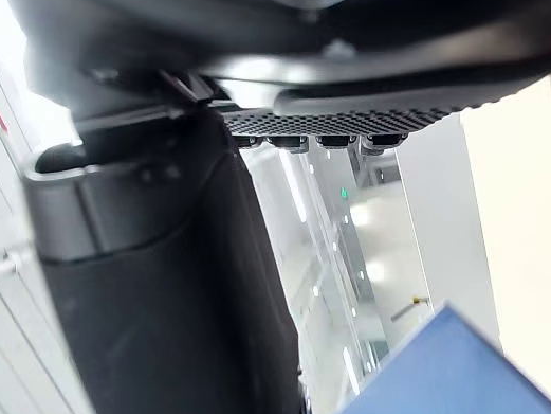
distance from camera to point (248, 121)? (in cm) 8.6 centimeters
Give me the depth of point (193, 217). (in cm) 5.5 centimeters
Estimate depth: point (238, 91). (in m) 0.063 meters
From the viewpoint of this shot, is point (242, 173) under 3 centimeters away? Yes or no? No
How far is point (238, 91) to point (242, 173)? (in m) 0.017 meters
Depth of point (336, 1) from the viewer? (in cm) 4.5 centimeters
